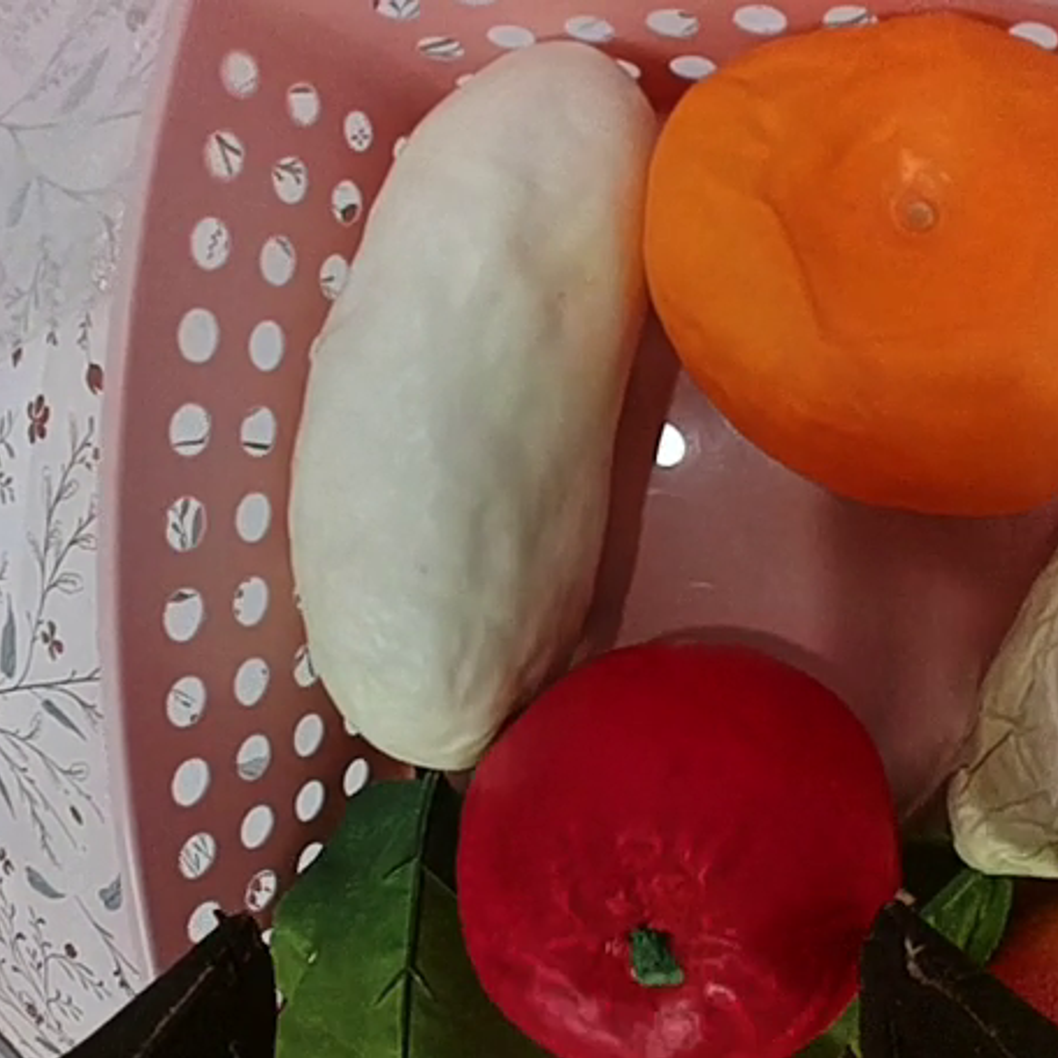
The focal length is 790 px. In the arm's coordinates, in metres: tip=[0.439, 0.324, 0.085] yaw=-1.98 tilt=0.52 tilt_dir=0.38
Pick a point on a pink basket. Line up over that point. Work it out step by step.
Pink basket: pixel (288, 105)
Going straight down, the gripper lands at: (579, 935)
Gap right in the image ≈ -0.052 m
Gap up in the image ≈ 0.127 m
Image right, in the arm's axes = (cos(yaw), sin(yaw)) = (cos(-1.98), sin(-1.98)) = (-0.398, -0.917)
Image up, in the arm's axes = (-sin(yaw), cos(yaw)) = (0.917, -0.398)
Move = gap right × image right + gap up × image up = -0.052 × (-0.398, -0.917) + 0.127 × (0.917, -0.398) = (0.137, -0.003) m
New position = tip + move = (0.439, 0.324) + (0.137, -0.003) = (0.576, 0.321) m
Length of the move = √(0.137² + (-0.003)²) = 0.137 m
Lined up already (within 0.02 m)? 0.137 ≥ 0.02, so no
